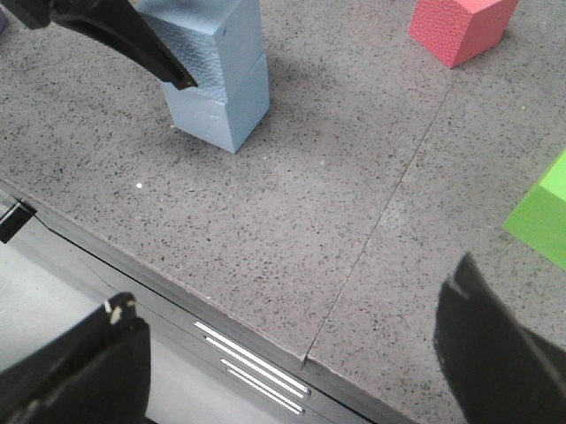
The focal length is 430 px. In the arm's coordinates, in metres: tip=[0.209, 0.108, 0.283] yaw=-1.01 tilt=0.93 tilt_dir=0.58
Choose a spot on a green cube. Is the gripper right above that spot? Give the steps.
Green cube: pixel (537, 223)
Going straight down, the gripper lands at: (298, 411)
Error right in the image ≈ 0.163 m
Error up in the image ≈ 0.110 m
Image right, in the arm's axes = (cos(yaw), sin(yaw)) = (cos(-1.01), sin(-1.01)) = (0.532, -0.847)
Image up, in the arm's axes = (-sin(yaw), cos(yaw)) = (0.847, 0.532)
Move = error right · image right + error up · image up = 0.163 · (0.532, -0.847) + 0.110 · (0.847, 0.532) = (0.180, -0.080) m
Goal = tip + move = (0.209, 0.108) + (0.180, -0.080) = (0.389, 0.028) m
Length of the move = √(0.180² + (-0.080)²) = 0.197 m
Lined up (within 0.02 m)? 0.197 ≥ 0.02, so no
